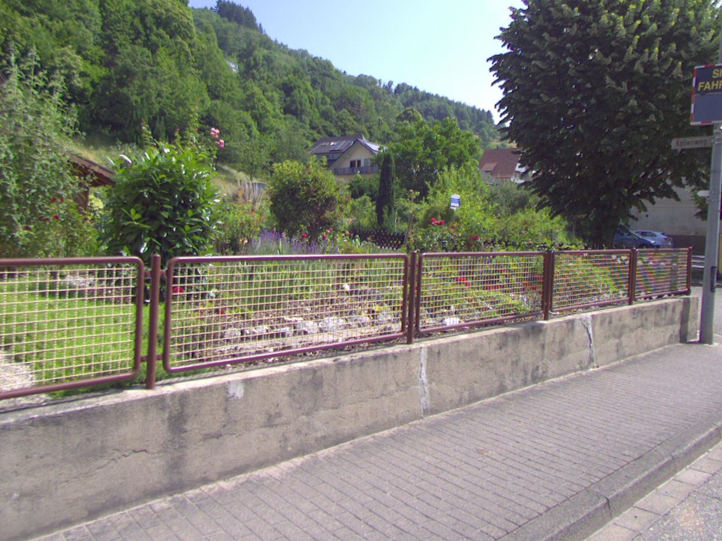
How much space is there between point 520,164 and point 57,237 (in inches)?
680

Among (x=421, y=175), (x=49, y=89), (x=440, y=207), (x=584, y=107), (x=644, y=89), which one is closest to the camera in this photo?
(x=49, y=89)

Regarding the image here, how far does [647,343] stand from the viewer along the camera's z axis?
745 cm

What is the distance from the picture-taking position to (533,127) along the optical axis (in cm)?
1843

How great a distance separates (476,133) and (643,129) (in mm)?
46226

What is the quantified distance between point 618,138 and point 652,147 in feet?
3.37

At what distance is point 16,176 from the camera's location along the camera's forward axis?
7.50 metres

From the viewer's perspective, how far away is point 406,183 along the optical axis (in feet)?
191

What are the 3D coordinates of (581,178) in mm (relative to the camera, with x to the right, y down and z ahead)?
(7041, -2880, 19313)

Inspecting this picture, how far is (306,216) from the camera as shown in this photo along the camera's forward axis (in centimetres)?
1238

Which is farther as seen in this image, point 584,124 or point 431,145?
point 431,145

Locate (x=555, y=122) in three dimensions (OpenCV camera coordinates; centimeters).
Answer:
(581, -431, 1794)

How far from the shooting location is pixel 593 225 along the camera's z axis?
1984 centimetres

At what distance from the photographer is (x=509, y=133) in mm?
20799

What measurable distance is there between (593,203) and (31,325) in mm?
18405

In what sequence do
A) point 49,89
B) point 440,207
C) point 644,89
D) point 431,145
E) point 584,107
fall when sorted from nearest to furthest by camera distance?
point 49,89 → point 644,89 → point 584,107 → point 440,207 → point 431,145

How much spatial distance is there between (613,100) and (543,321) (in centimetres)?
1344

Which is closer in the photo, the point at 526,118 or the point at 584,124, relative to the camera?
the point at 584,124

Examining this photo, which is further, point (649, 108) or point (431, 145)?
point (431, 145)

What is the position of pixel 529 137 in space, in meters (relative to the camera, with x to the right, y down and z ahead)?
(5.45, -4.20, 19.35)

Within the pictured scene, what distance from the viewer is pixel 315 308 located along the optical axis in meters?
5.97

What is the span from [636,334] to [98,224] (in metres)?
6.15

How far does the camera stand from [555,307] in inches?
285
